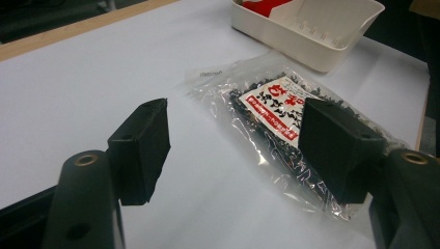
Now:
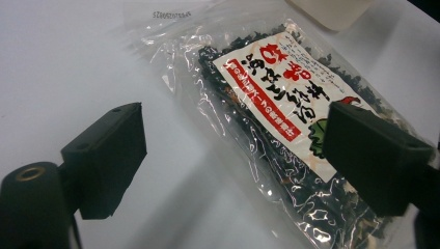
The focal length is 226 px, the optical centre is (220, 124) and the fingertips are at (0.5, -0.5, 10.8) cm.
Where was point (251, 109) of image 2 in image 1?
[265, 124]
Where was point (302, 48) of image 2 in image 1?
[298, 85]
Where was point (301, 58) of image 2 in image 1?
[297, 92]
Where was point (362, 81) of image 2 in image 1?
[344, 103]
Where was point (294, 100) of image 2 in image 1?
[292, 116]
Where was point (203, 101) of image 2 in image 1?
[235, 119]
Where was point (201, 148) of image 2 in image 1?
[236, 149]
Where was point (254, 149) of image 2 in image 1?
[268, 145]
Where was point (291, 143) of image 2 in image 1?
[292, 141]
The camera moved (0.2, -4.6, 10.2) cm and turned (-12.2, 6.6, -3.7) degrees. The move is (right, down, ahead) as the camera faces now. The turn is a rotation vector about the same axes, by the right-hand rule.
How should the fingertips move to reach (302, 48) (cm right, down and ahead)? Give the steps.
Match in image 1: (298, 85)
Lens distortion: small
Corrected for the turn = (298, 85) rotated by (12.2, -6.6, 3.7) degrees = (277, 40)
Disparity in x = 277 − 302 = -25 px
Pixels from centre = 277 − 220 = 57 px
Depth = (focal length × move right − pixels from centre × move ahead) / disparity = (226 × 0.2 − 57 × 10.2) / (-25) = (45.2 − 581.4) / (-25) = -536.2 / (-25) = 21.4 cm
Right of the camera ≈ 7.9 cm
Down from the camera ≈ -7.3 cm
Offset = (right, down, depth) − fingertips = (7.9, -7.3, 21.4) − (0.5, -0.5, 10.8) = (7.4, -6.8, 10.6) cm
Between the fingers? no
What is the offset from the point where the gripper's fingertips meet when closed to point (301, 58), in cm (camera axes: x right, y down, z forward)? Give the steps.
Match in image 1: (297, 92)
Lens distortion: small
Corrected for the turn = (297, 92) rotated by (12.2, -6.6, 3.7) degrees = (276, 47)
Disparity in x = 276 − 301 = -25 px
Pixels from centre = 276 − 220 = 56 px
Depth = (focal length × move right − pixels from centre × move ahead) / disparity = (226 × 0.2 − 56 × 10.2) / (-25) = (45.2 − 571.2) / (-25) = -526 / (-25) = 21.0 cm
Right of the camera = (x − centre x) × depth / focal length = (301 − 220) × 21.0 / 226 = 7.5 cm
Down from the camera = (y − centre y) × depth / focal length = (58 − 124) × 21.0 / 226 = -6.1 cm
Offset = (right, down, depth) − fingertips = (7.5, -6.1, 21.0) − (0.5, -0.5, 10.8) = (7.0, -5.6, 10.2) cm
Between the fingers? no
